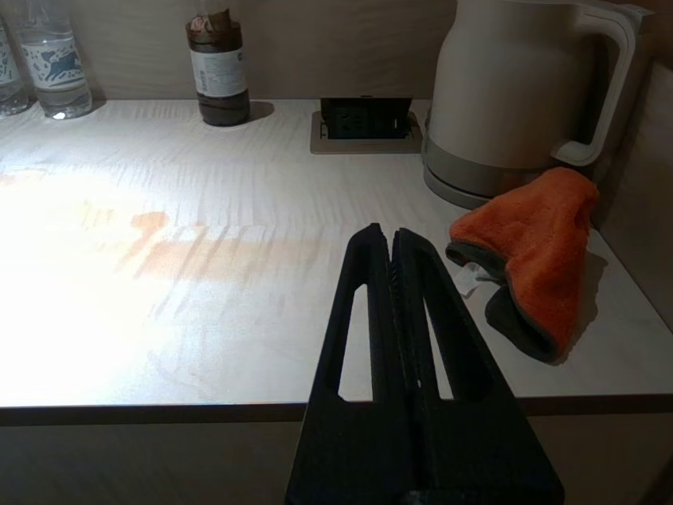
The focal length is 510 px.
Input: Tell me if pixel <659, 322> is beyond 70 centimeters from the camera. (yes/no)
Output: no
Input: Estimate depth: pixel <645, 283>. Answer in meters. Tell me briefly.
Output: The z-distance from the camera to pixel <645, 283> is 0.387 meters.
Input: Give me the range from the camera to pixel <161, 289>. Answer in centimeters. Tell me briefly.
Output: The depth of pixel <161, 289> is 39.8 centimeters.
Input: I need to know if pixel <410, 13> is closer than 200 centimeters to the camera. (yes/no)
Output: yes
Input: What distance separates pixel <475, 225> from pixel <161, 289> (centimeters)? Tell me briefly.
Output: Straight-line distance, pixel <475, 225> to pixel <161, 289>: 24.8 centimeters.
